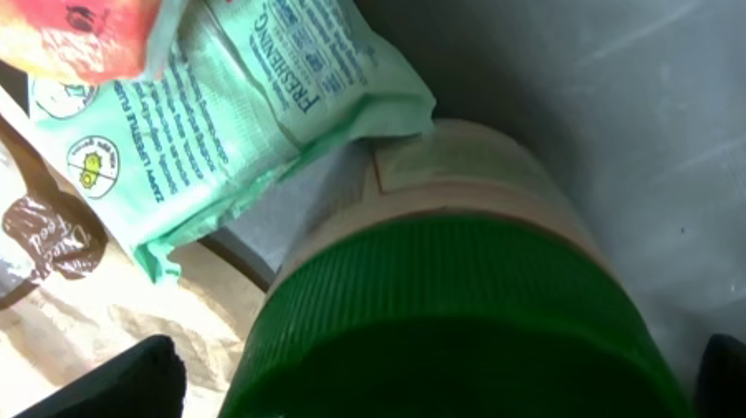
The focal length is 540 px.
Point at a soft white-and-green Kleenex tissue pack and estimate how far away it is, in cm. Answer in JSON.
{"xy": [285, 85], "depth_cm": 10.4}
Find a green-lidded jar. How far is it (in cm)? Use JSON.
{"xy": [450, 357], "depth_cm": 6.0}
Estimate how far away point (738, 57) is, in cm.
12.6
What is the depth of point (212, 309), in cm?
14.3
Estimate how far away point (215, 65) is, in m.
0.108
